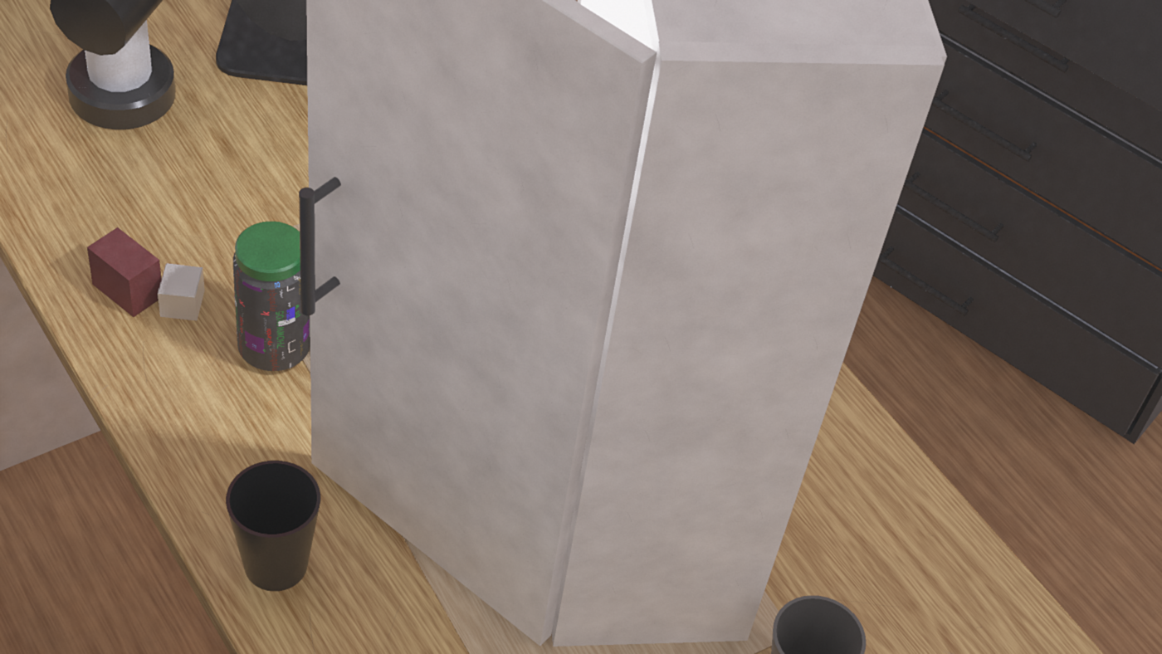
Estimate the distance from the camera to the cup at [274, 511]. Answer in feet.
About 5 feet
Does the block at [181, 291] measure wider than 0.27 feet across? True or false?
False
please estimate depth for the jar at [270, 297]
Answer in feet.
About 5 feet
